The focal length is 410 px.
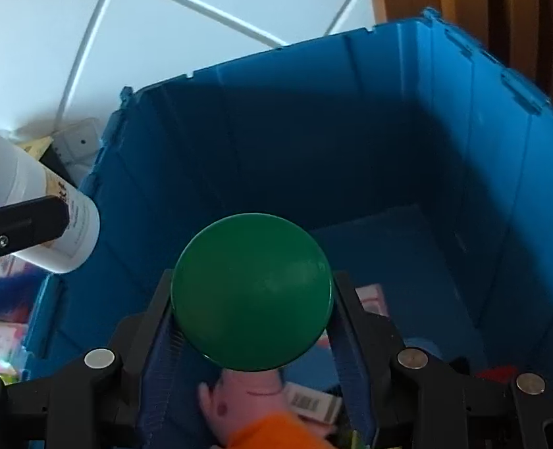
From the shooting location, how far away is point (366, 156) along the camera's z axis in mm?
567

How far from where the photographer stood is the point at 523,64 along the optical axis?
70.4cm

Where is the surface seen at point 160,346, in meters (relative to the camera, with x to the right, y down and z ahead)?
(-0.026, 0.029, 0.089)

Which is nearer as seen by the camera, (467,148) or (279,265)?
(279,265)

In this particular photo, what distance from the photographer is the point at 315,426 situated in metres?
0.38

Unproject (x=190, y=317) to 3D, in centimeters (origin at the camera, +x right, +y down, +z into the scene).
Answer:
(-2.1, 2.3, 9.8)

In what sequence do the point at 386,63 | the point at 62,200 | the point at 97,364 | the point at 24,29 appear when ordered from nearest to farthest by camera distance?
the point at 97,364 → the point at 62,200 → the point at 386,63 → the point at 24,29

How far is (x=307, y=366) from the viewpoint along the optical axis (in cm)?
44.0

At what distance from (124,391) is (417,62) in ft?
1.69

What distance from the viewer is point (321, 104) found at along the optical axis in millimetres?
511

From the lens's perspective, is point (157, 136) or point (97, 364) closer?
point (97, 364)

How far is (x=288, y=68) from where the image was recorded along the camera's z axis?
47.6 centimetres

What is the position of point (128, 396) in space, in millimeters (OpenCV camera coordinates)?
(-29, 36, 74)

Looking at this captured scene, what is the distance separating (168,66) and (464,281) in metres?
0.64

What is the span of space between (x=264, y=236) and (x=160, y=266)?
33.5cm

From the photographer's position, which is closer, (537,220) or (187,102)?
(537,220)

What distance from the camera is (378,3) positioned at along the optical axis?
63.8 cm

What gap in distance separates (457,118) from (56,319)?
436 mm

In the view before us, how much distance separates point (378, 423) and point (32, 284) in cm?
59.5

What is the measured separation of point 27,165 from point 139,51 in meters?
0.65

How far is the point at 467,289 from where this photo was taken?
1.578ft

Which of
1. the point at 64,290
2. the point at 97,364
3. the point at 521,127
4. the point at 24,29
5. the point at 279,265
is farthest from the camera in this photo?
the point at 24,29

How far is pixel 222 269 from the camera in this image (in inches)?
3.93
